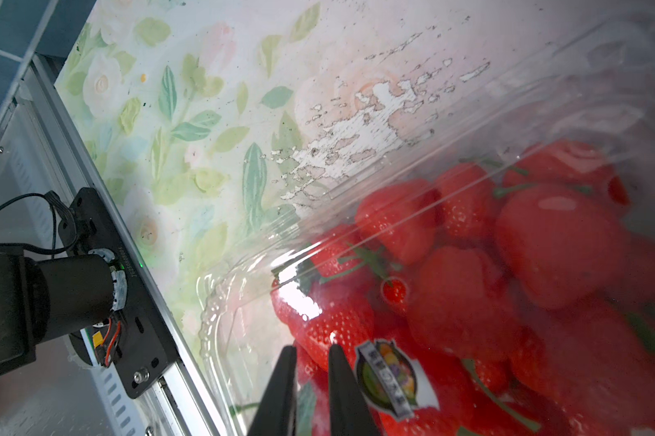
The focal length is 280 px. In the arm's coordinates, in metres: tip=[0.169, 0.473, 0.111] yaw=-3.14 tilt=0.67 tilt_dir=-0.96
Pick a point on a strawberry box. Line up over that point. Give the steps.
Strawberry box: at (489, 265)
Going straight down, the gripper lands at: (341, 319)
Gap right in the image: about 0.061 m
Gap up in the image: about 0.027 m
Image right, in the arm's axes = (cos(yaw), sin(yaw)) = (cos(-3.14), sin(-3.14)) = (-1.000, -0.002)
Image up, in the arm's axes = (-sin(yaw), cos(yaw)) = (0.002, -1.000)
Move = gap right * image right + gap up * image up = 0.061 * (-1.000, -0.002) + 0.027 * (0.002, -1.000) = (-0.061, -0.027) m
Target = tip + move = (0.169, 0.473) + (-0.061, -0.027) = (0.108, 0.446) m
Distance to move = sqrt((-0.061)^2 + (-0.027)^2) = 0.067 m
Already lined up (within 0.02 m)? 0.067 >= 0.02, so no
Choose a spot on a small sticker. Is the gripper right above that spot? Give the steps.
Small sticker: at (393, 381)
Going straight down, the gripper lands at: (341, 319)
Gap right in the image: about 0.028 m
Gap up in the image: about -0.005 m
Image right, in the arm's axes = (cos(yaw), sin(yaw)) = (cos(-3.14), sin(-3.14)) = (-1.000, -0.002)
Image up, in the arm's axes = (-sin(yaw), cos(yaw)) = (0.002, -1.000)
Move = gap right * image right + gap up * image up = 0.028 * (-1.000, -0.002) + (-0.005) * (0.002, -1.000) = (-0.028, 0.005) m
Target = tip + move = (0.169, 0.473) + (-0.028, 0.005) = (0.141, 0.478) m
Distance to move = sqrt((-0.028)^2 + 0.005^2) = 0.028 m
Lined up (within 0.02 m)? 0.028 >= 0.02, so no
